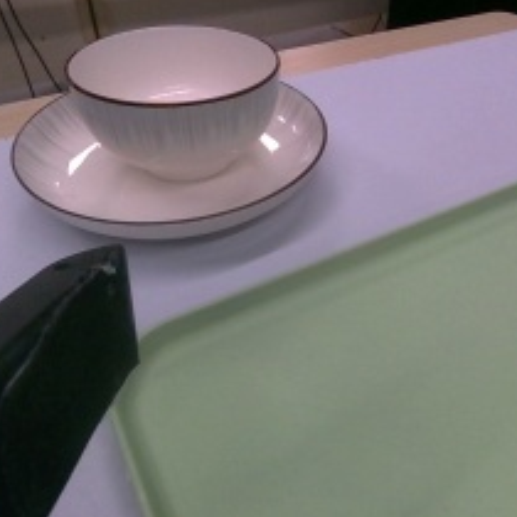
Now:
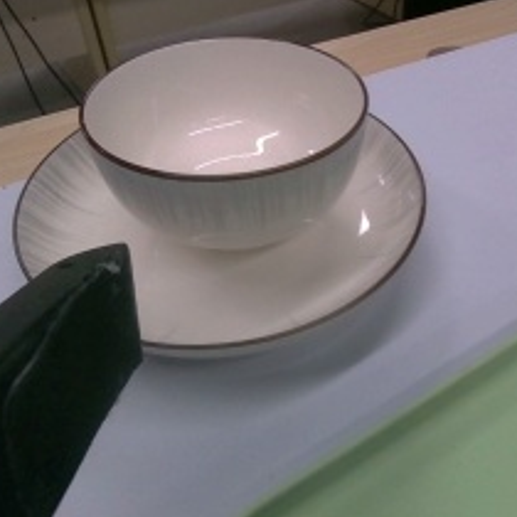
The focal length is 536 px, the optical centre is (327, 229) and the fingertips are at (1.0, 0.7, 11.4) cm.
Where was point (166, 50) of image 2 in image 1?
[137, 32]
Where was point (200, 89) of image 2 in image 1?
[162, 61]
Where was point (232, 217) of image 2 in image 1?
[169, 139]
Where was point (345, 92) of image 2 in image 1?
[263, 59]
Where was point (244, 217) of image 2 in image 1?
[178, 140]
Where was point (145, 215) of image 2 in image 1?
[108, 139]
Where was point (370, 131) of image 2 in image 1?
[283, 92]
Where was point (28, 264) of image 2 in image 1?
[25, 180]
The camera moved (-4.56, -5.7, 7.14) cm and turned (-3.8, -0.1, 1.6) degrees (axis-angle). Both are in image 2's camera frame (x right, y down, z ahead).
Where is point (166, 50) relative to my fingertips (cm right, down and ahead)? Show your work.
In image 1: (137, 32)
Lens distortion: small
Without the rotation = (137, 32) rotated by (3.8, 0.1, -1.6) degrees = (127, -4)
Disparity in y = -4 - 50 = -54 px
Pixels from centre = -4 - 229 = -233 px
Depth = (focal length * move down - pixels from centre * move ahead) / disparity = (536 * (-5.7) - (-233) * 7.14) / (-54) = (-3055.2 - (-1663.62)) / (-54) = -1391.58 / (-54) = 25.8 cm
Right of the camera = (x - centre x) * depth / focal length = (166 - 327) * 25.8 / 536 = -7.7 cm
Down from the camera = (y - centre y) * depth / focal length = (50 - 229) * 25.8 / 536 = -8.6 cm
From the fingertips = (right, down, depth) - fingertips = (-7.7, -8.6, 25.8) - (1.0, 0.7, 11.4) = (-8.7, -9.3, 14.4) cm
Between the fingers? no
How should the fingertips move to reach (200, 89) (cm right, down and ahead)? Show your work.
In image 1: (162, 61)
Lens distortion: small
Without the rotation = (162, 61) rotated by (3.8, 0.1, -1.6) degrees = (154, 26)
Disparity in y = 26 - 89 = -63 px
Pixels from centre = 26 - 229 = -203 px
Depth = (focal length * move down - pixels from centre * move ahead) / disparity = (536 * (-5.7) - (-203) * 7.14) / (-63) = (-3055.2 - (-1449.42)) / (-63) = -1605.78 / (-63) = 25.5 cm
Right of the camera = (x - centre x) * depth / focal length = (200 - 327) * 25.5 / 536 = -6.0 cm
Down from the camera = (y - centre y) * depth / focal length = (89 - 229) * 25.5 / 536 = -6.7 cm
From the fingertips = (right, down, depth) - fingertips = (-6.0, -6.7, 25.5) - (1.0, 0.7, 11.4) = (-7.0, -7.4, 14.1) cm
Between the fingers? no
